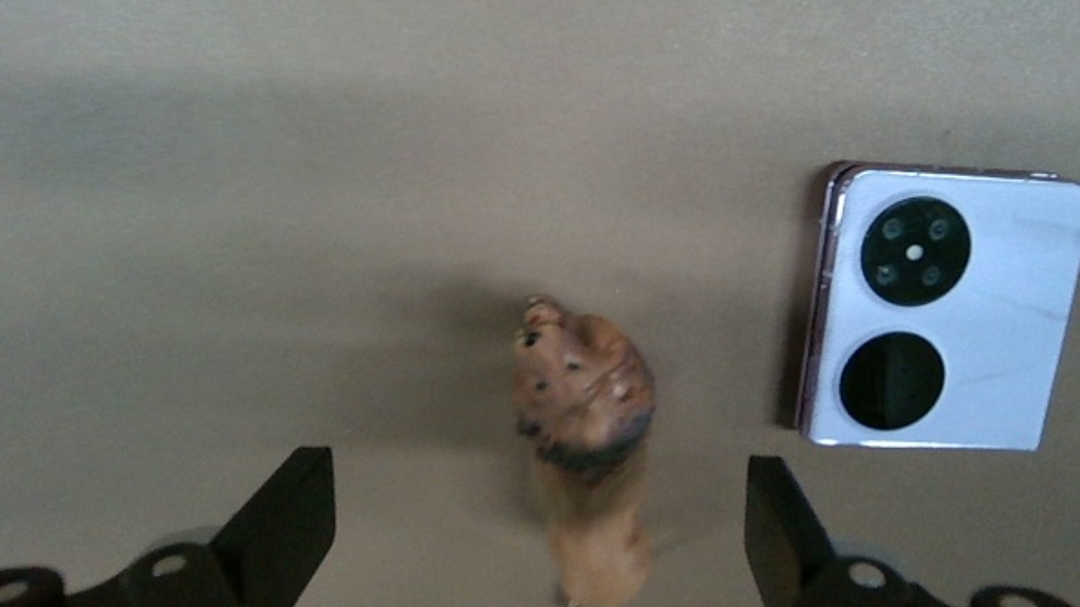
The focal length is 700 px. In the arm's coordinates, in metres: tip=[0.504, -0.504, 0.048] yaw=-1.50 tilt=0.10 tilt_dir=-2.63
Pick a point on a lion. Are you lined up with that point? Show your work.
Lion: pixel (584, 450)
Spot straight below the gripper: (543, 449)
Error right in the image: about 0.011 m
Error up in the image: about 0.001 m
Image right, in the arm's axes = (cos(yaw), sin(yaw)) = (cos(-1.50), sin(-1.50)) = (0.071, -0.997)
Image up, in the arm's axes = (-sin(yaw), cos(yaw)) = (0.997, 0.071)
Move = error right * image right + error up * image up = 0.011 * (0.071, -0.997) + 0.001 * (0.997, 0.071) = (0.002, -0.011) m
Goal = tip + move = (0.504, -0.504) + (0.002, -0.011) = (0.506, -0.515) m
Distance to move = sqrt(0.002^2 + (-0.011)^2) = 0.011 m
Lined up (within 0.02 m)? 0.011 < 0.02, so yes
